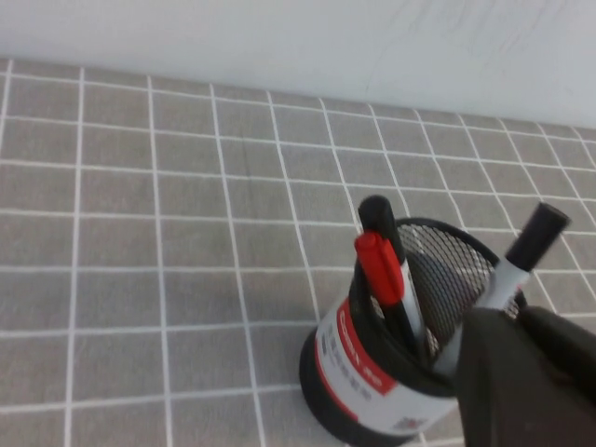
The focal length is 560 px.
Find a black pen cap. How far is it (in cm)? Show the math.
Position in the image: (547, 223)
Opposite edges: (516, 266), (557, 209)
Size in the image = √((557 - 516)² + (266 - 209)²) = 70 px
True size ≈ 3.2 cm
Distance = focal length · true size / size in the image = 560 · 3.2 / 70 = 25.6 cm
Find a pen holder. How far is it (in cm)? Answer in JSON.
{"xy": [373, 395], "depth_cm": 27.2}
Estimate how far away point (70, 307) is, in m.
0.316
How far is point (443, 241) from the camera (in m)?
0.304
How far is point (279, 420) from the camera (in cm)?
31.1
